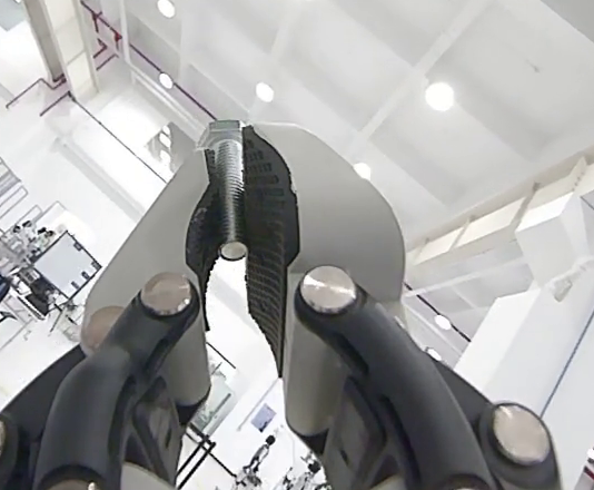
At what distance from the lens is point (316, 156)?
113mm

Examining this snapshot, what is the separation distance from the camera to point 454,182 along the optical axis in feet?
16.69

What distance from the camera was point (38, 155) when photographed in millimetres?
6571

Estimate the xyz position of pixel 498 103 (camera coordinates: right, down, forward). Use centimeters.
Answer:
(150.3, -107.0, 400.7)

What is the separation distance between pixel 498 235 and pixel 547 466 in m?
4.44

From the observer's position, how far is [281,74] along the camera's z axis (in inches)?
211.95

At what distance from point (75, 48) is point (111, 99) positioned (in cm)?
80.9

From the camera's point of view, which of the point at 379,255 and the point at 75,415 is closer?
the point at 75,415

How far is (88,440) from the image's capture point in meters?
0.07

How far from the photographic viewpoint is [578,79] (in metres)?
3.42

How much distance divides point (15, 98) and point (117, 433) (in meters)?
7.39

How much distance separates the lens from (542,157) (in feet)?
13.64

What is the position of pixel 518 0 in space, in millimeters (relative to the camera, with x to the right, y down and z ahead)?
(1336, -1479, 3104)

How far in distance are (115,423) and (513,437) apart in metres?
0.05

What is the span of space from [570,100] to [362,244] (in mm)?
4056

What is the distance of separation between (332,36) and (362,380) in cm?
482.0

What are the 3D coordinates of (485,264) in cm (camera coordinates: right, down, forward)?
(161.5, 17.4, 485.1)

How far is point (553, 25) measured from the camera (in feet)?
10.14

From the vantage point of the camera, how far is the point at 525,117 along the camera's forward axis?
395.5 cm
